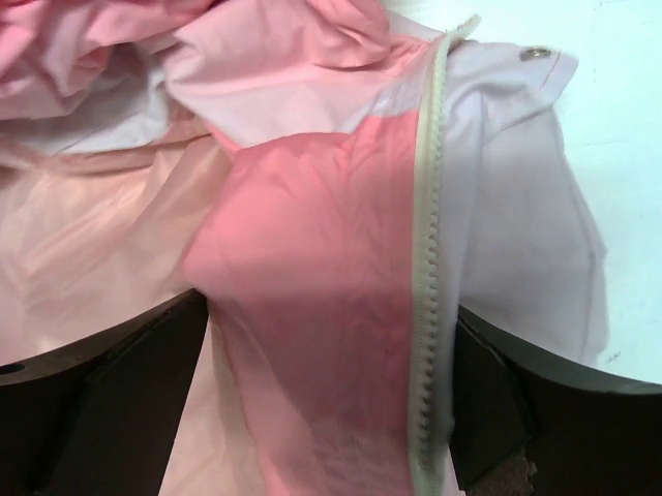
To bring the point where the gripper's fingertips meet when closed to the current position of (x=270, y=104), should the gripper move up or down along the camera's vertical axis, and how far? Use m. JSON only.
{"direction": "up", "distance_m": 0.085}

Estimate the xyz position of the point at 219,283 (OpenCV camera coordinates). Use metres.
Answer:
(-0.040, 0.011, 0.146)

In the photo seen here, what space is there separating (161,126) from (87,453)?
166 mm

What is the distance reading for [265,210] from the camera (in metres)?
0.148

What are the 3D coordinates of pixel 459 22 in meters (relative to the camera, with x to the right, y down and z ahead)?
(0.067, -0.121, 0.209)

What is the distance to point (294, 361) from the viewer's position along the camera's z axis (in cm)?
14.6

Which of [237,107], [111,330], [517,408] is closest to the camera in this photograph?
[517,408]

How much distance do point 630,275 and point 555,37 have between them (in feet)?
0.443

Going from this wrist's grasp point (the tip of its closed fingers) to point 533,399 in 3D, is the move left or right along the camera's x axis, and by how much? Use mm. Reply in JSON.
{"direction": "right", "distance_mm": 41}

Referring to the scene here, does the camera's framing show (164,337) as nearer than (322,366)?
Yes

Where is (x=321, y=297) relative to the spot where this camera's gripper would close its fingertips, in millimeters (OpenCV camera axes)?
(3, -2, -10)

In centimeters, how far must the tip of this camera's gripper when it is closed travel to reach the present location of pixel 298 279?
1.2

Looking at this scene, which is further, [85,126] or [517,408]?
[85,126]

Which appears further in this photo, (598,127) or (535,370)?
(598,127)

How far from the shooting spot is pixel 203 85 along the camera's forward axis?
0.183 metres

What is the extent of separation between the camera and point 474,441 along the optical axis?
9.8 centimetres

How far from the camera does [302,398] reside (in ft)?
0.482

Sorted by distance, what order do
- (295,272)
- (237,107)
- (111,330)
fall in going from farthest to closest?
(237,107)
(295,272)
(111,330)

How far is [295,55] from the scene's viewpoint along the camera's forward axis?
186 millimetres

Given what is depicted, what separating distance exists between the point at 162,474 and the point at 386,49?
0.605 ft

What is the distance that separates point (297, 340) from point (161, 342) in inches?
1.92

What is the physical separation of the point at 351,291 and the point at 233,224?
5.0cm

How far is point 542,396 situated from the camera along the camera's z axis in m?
0.067

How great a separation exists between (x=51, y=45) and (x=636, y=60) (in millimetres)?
271

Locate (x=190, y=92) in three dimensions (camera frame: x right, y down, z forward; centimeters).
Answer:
(-6.4, -7.3, 18.2)

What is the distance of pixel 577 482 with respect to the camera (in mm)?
62

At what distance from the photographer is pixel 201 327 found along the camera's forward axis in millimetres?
142
